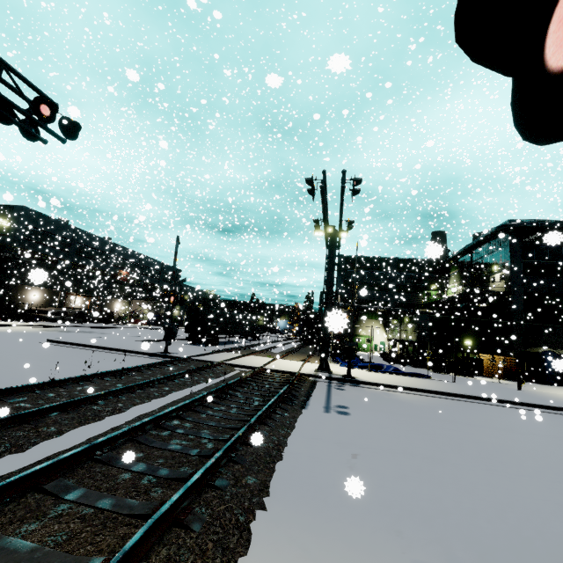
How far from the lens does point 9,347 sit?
15.8 m

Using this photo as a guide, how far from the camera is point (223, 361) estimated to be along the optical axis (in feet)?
53.9

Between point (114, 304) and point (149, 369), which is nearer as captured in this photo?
point (149, 369)

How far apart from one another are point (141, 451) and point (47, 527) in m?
2.03

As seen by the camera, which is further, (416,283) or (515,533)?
(416,283)

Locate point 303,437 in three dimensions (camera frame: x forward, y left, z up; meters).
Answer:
(6.96, -0.53, -3.86)

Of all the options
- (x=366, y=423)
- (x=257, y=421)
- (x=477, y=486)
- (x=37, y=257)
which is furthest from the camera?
(x=37, y=257)

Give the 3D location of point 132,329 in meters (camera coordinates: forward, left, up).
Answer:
(42.69, 22.61, -7.27)

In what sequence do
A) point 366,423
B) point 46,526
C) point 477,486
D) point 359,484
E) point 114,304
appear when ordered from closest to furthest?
point 359,484, point 46,526, point 477,486, point 366,423, point 114,304

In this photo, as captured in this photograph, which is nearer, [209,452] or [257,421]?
[209,452]

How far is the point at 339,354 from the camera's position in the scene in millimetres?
31250

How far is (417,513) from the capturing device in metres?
4.37

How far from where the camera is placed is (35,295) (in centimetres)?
4025

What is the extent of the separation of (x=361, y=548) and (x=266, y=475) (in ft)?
6.32

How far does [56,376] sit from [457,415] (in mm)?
15083

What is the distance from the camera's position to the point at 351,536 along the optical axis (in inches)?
146

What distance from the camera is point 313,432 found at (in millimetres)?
7402

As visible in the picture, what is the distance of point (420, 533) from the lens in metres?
3.91

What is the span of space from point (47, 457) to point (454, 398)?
1544 centimetres

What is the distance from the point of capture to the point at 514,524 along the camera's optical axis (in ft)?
14.2

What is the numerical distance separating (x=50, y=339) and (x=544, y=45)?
2463 cm

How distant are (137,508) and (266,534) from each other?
1719 millimetres

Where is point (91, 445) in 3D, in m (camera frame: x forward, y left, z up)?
(4.77, 3.22, -2.78)
